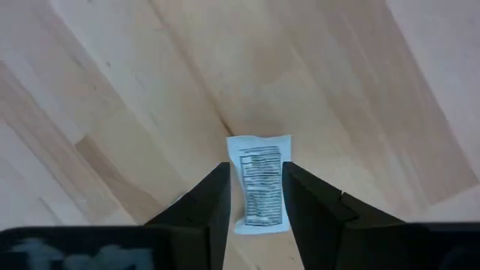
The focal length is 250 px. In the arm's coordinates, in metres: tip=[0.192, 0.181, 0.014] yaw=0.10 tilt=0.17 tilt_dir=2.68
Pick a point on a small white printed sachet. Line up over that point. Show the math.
Small white printed sachet: at (259, 182)
Where the gripper would land: (265, 157)
Gap right in the image ~ -0.002 m
Gap up in the image ~ -0.015 m
Image right, in the arm's axes = (cos(yaw), sin(yaw)) = (cos(0.10), sin(0.10)) = (0.995, 0.100)
Image up, in the arm's axes = (-sin(yaw), cos(yaw)) = (-0.100, 0.995)
Move = gap right * image right + gap up * image up = -0.002 * (0.995, 0.100) + (-0.015) * (-0.100, 0.995) = (0.000, -0.015) m
New position = tip + move = (0.192, 0.181) + (0.000, -0.015) = (0.192, 0.166) m
Length of the move = sqrt(0.000**2 + (-0.015)**2) = 0.015 m
Lined up already (within 0.02 m)? 0.015 < 0.02, so yes
